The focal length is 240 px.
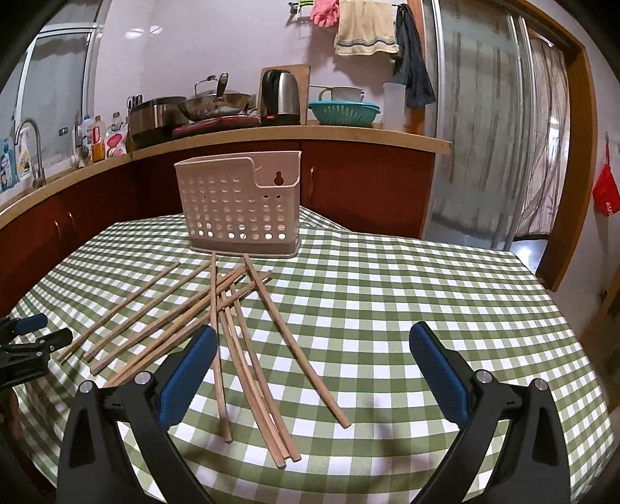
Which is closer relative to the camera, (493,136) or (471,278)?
(471,278)

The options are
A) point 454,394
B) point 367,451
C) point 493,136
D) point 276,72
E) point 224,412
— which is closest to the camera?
point 454,394

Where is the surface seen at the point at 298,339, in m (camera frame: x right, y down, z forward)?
(-0.013, 0.074, 0.218)

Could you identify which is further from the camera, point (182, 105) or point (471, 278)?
point (182, 105)

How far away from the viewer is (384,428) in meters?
0.137

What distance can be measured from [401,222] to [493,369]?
0.545 m

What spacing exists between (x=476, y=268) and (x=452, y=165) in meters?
1.232

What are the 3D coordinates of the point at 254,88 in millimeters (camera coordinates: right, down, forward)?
(-300, -911, 980)

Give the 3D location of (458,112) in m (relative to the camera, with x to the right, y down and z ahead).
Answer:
(0.895, -0.909, 1.026)

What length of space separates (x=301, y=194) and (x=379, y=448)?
64.4cm

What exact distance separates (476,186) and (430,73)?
0.771 m

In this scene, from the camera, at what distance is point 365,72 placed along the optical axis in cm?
85.2

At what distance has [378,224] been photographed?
26.70 inches

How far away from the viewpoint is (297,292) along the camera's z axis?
0.279 meters

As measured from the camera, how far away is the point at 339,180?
0.632 meters

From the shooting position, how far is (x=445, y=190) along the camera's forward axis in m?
1.300

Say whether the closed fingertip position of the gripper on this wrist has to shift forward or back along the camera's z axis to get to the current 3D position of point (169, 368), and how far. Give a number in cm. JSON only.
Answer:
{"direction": "back", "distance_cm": 5.5}

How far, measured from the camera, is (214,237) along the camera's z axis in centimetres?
33.9

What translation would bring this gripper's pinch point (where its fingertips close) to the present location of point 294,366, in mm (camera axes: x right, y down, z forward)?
(-16, 54, 62)

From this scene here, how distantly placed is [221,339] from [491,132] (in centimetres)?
172.1

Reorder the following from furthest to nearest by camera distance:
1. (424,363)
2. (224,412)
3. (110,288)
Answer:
(110,288)
(224,412)
(424,363)

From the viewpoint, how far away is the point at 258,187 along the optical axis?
0.288 m

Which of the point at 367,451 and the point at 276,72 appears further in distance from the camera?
the point at 276,72

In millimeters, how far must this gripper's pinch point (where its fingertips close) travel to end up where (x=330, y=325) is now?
110

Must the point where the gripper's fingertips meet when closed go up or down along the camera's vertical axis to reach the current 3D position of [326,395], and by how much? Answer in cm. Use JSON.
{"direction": "down", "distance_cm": 6.8}

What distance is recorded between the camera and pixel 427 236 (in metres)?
1.474

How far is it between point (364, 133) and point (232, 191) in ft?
1.344
